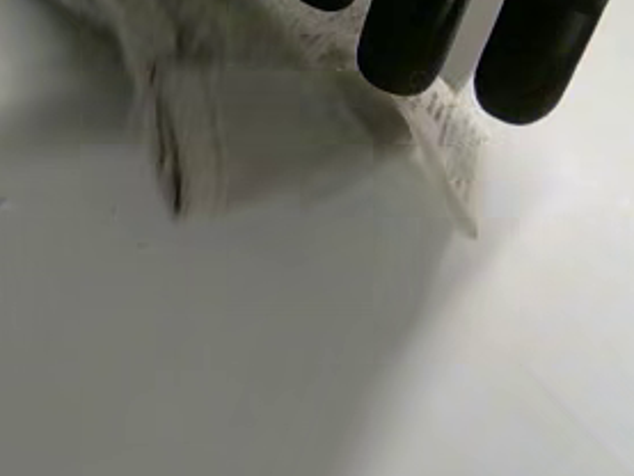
The camera sees the point at (37, 390) at a depth of 203 millimeters.
The range from the camera to the point at (335, 234) is 260 millimeters.
Seen from the camera, the point at (14, 385) lies at a depth of 201 millimeters.
